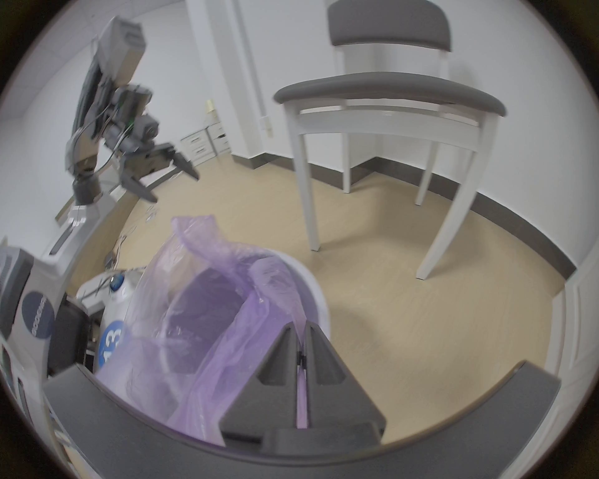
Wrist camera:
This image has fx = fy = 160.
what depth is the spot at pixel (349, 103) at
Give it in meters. 0.483m
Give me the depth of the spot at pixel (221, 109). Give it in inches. 41.5in
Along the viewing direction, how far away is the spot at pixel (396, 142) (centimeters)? 64.2cm
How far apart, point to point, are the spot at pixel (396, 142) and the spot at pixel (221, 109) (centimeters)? 135.9cm
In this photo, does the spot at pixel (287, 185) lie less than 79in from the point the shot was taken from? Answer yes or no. Yes
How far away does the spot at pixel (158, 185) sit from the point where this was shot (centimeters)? 189.8cm
